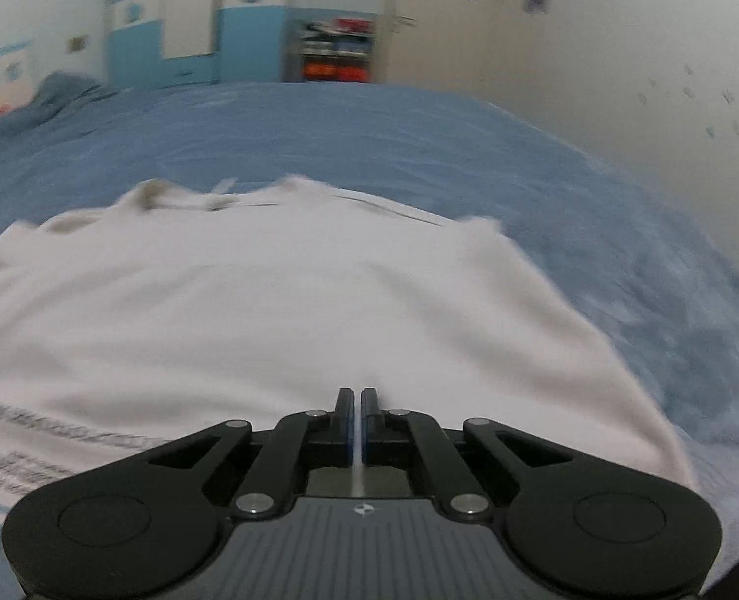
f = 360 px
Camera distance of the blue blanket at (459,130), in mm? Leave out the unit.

660

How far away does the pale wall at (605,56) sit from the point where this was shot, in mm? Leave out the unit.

1172

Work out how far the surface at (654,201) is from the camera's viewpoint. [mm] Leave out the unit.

456

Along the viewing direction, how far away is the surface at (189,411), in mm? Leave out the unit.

141

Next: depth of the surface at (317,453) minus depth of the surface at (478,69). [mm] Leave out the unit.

-2151

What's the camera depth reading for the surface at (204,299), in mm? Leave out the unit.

190

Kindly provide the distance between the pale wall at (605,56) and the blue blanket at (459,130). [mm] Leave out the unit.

1349

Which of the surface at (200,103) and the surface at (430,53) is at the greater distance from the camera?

surface at (430,53)

